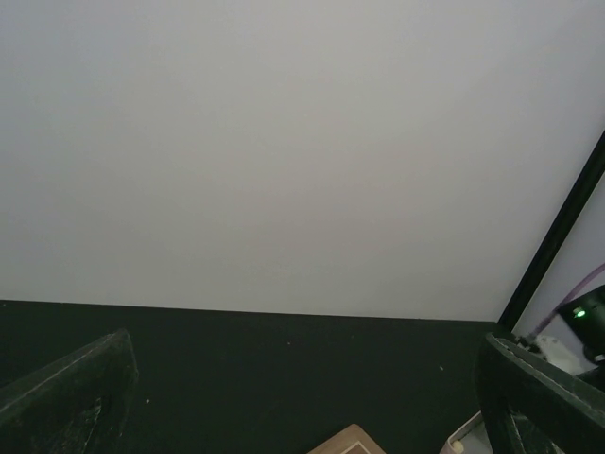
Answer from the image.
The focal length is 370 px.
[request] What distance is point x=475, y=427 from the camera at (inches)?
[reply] 22.5 in
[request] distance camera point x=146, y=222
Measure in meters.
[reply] 0.602 m
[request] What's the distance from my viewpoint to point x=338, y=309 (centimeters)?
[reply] 80.3 cm
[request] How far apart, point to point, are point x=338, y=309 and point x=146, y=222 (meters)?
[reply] 0.428 m
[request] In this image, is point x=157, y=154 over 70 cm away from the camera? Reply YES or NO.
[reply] NO
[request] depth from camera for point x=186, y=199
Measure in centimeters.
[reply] 60.2 cm
